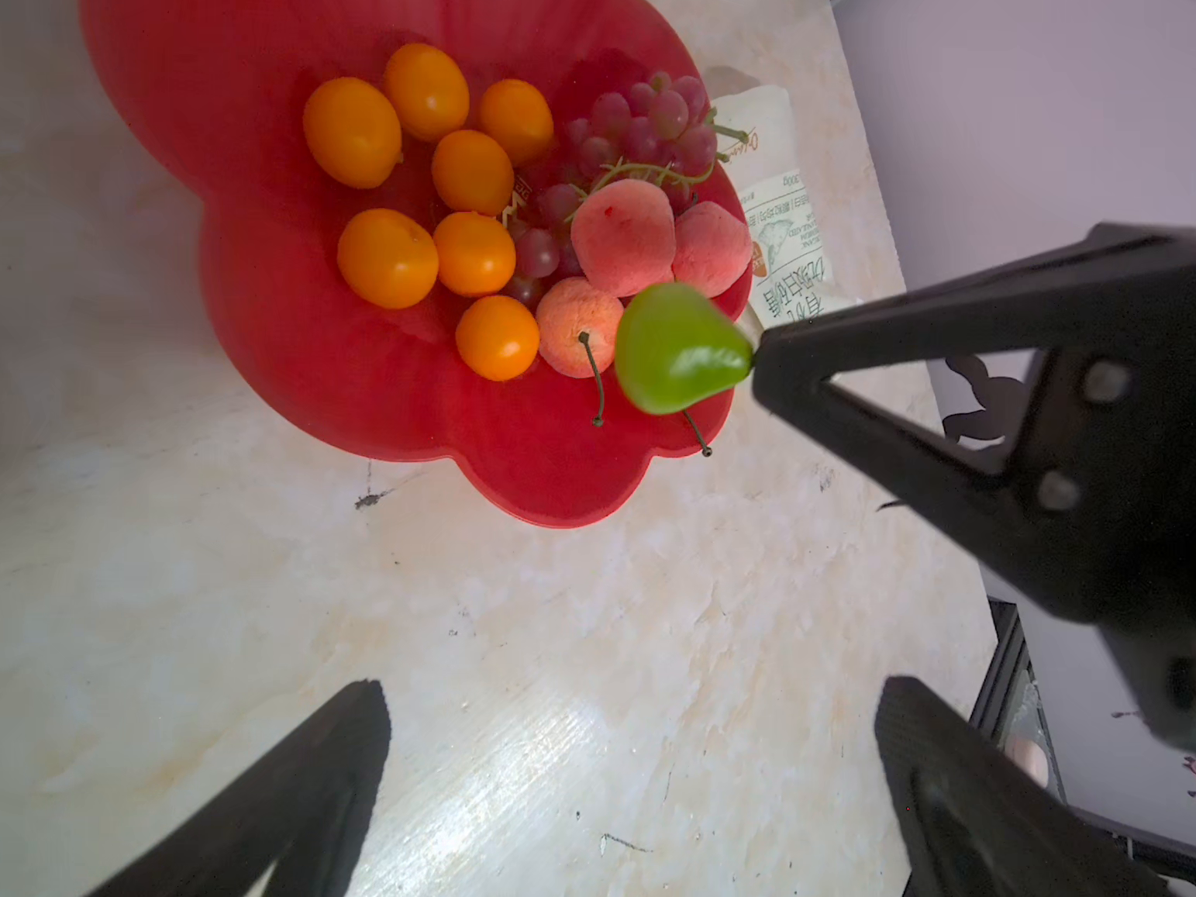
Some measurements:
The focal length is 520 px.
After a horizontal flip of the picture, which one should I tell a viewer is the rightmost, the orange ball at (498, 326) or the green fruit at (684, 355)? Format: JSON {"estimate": "the orange ball"}
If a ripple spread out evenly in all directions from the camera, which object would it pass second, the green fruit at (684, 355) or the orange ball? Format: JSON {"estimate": "the orange ball"}
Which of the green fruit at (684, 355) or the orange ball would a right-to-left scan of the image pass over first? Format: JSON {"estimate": "the green fruit"}
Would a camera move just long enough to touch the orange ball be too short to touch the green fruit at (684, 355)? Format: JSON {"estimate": "no"}
